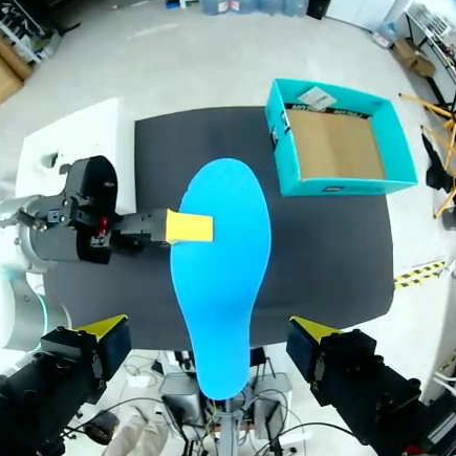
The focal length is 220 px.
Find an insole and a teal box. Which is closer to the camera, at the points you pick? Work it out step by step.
Insole: pixel (216, 275), depth ~ 18.3 cm
Teal box: pixel (351, 102), depth ~ 47.2 cm
Compare the depths: 18.3 < 47.2
Closer: insole
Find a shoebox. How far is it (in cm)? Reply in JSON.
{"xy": [338, 136], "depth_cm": 55.7}
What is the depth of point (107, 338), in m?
0.081
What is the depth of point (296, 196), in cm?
57.3
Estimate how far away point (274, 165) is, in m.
0.578
